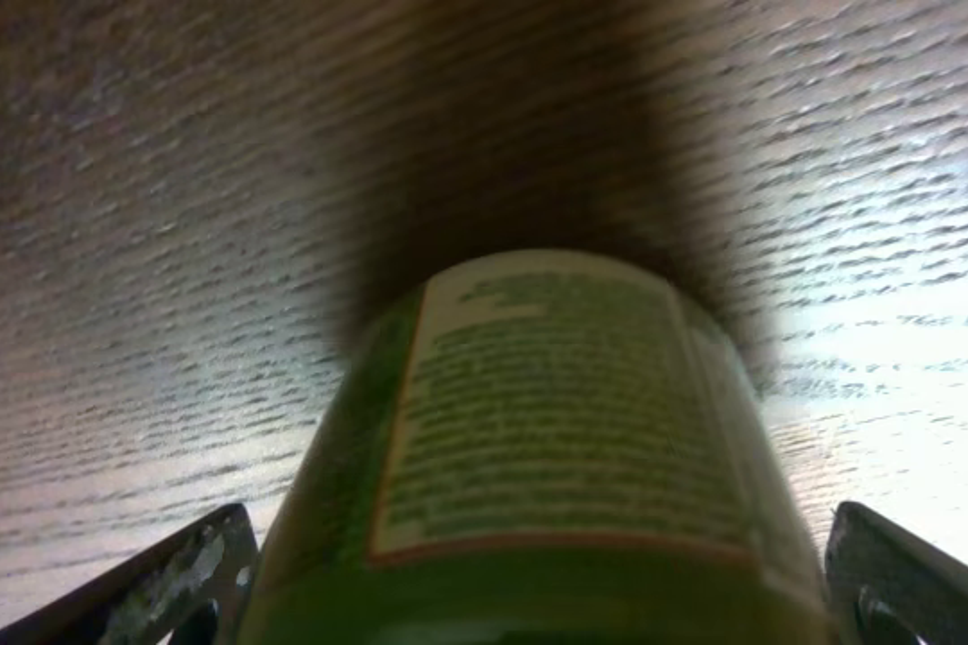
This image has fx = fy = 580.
<question>Am I, at my fingertips, closer than 0.1 m to the green-lidded jar? Yes or no?</question>
<answer>yes</answer>
